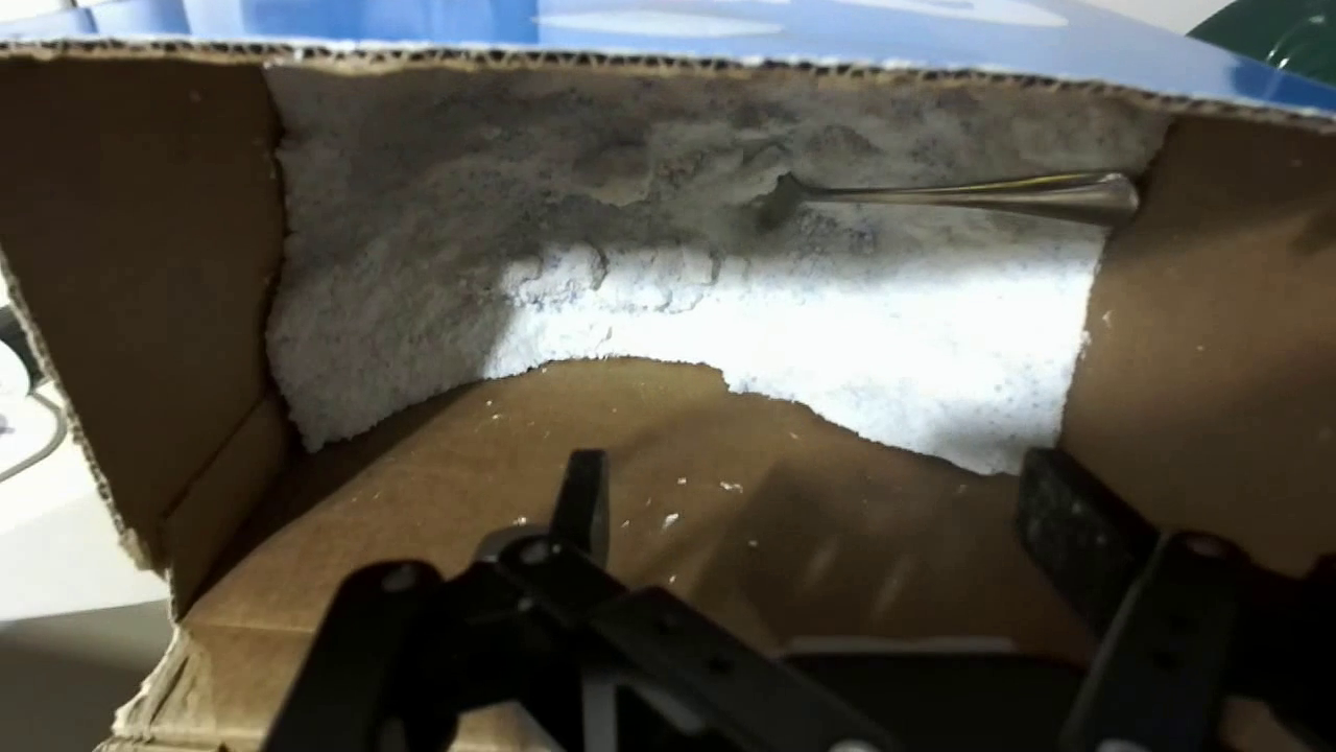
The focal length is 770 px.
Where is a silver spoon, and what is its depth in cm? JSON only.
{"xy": [982, 196], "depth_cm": 27.3}
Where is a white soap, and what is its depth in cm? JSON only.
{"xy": [668, 283], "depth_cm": 33.2}
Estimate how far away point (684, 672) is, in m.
0.083
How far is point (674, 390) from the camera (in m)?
0.334
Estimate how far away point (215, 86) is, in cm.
22.0
